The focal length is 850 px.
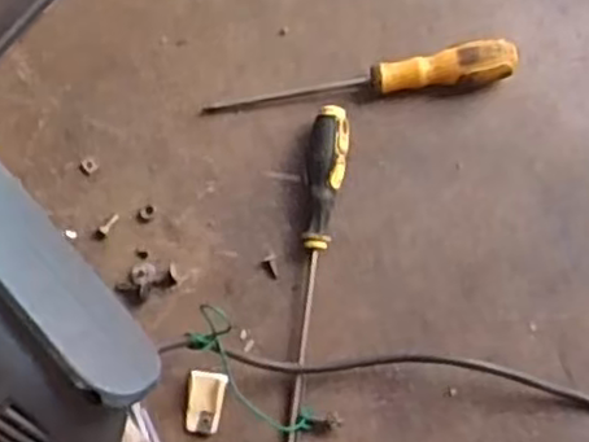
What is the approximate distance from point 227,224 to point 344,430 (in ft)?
0.59

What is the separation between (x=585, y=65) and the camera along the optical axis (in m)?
0.70

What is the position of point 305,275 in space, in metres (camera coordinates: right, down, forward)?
(0.008, 0.041, 0.653)

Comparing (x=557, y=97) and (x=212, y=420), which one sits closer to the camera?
(x=212, y=420)

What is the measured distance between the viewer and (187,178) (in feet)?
2.20

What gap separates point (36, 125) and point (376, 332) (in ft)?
1.03

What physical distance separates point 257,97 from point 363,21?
11.4 cm

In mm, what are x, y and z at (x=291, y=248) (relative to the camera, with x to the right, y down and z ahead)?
(-3, 21, 657)

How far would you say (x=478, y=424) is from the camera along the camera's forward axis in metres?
0.64

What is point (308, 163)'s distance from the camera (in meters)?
0.66

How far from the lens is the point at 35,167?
2.185ft

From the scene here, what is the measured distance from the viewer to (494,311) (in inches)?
26.04

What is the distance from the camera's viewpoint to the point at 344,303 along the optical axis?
0.65m

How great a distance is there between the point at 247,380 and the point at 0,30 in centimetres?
33.2

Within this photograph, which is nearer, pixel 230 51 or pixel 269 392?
pixel 269 392

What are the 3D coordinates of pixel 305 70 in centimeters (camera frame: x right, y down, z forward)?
(0.9, -12.3, 69.1)

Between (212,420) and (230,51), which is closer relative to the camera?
(212,420)

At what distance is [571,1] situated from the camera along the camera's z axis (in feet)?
2.35

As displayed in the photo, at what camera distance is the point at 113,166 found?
0.67m

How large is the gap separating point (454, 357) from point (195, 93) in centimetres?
29.0

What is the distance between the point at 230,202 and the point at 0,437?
373 mm
